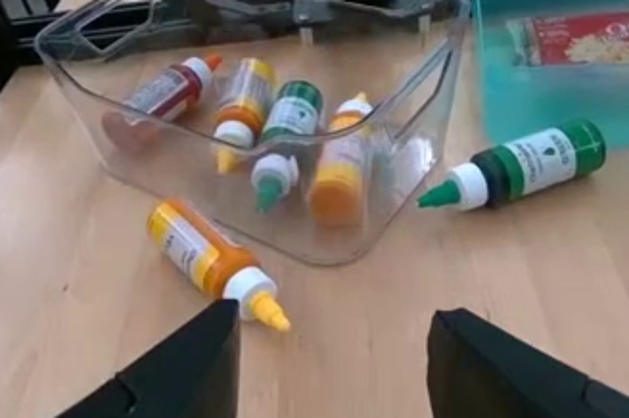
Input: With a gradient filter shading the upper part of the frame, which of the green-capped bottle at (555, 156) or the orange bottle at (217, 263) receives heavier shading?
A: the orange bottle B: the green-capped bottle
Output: B
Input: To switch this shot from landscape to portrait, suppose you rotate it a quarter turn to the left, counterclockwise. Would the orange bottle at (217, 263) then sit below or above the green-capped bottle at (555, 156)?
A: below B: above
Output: A
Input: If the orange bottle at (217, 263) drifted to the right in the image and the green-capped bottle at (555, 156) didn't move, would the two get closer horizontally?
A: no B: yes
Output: B
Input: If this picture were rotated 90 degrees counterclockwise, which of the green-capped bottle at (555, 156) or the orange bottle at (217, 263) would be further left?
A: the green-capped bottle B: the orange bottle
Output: A
